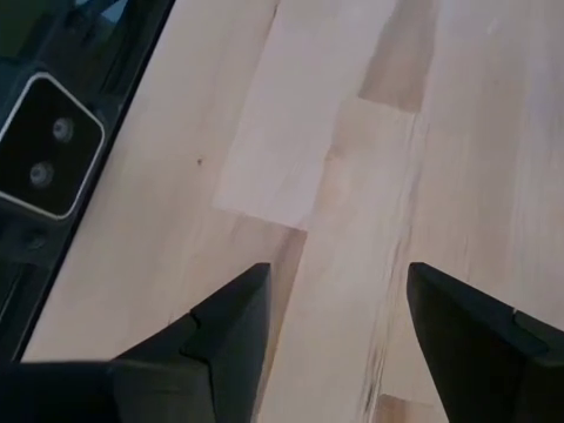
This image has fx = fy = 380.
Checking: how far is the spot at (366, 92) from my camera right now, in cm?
Approx. 18.4 centimetres

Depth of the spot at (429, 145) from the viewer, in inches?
Approx. 7.0 inches

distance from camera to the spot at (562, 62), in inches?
Approx. 7.4 inches

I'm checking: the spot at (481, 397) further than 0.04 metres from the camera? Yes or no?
Yes

